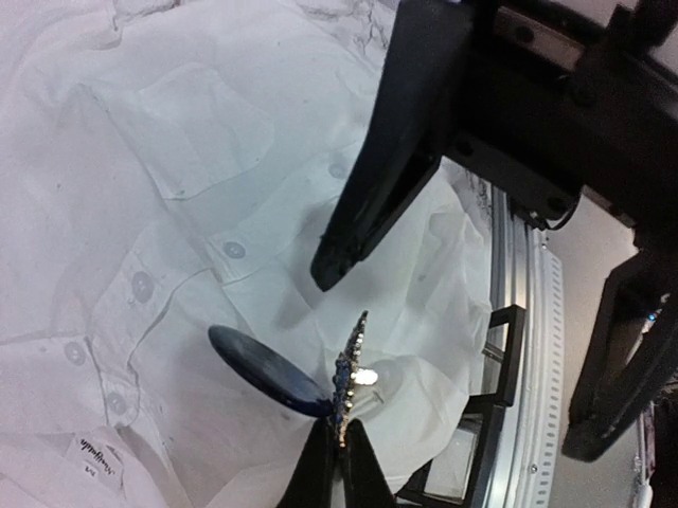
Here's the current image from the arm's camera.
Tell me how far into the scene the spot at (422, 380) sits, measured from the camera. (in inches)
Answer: about 7.1 inches
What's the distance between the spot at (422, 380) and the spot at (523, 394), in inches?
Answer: about 8.4 inches
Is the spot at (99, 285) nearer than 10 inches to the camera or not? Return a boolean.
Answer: true
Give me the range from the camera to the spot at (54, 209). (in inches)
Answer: about 6.7 inches
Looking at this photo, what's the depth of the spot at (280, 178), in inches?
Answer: about 9.2 inches
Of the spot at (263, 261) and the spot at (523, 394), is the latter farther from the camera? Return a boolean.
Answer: true
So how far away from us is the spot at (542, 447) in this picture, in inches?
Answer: about 12.0 inches
